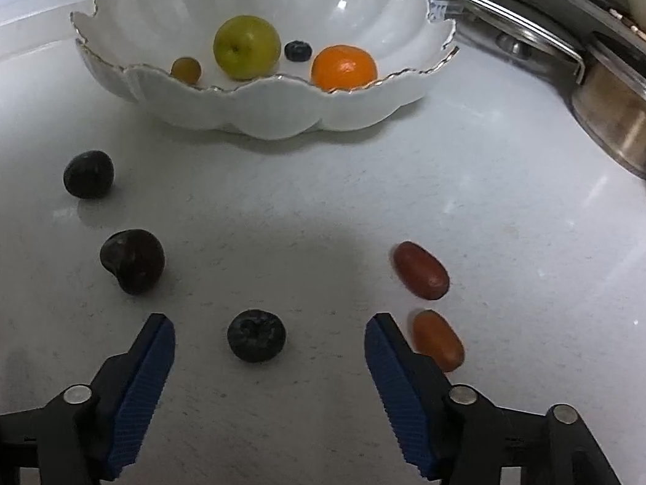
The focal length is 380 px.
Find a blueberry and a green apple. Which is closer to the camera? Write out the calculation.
Blueberry: pixel (256, 334), depth ~ 14.0 cm
Green apple: pixel (246, 47), depth ~ 23.9 cm
Compare the depths: 14.0 < 23.9
Closer: blueberry
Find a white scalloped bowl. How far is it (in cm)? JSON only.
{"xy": [264, 114], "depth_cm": 17.8}
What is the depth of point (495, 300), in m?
0.17
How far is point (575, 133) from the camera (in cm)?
28.5
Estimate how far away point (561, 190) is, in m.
0.23
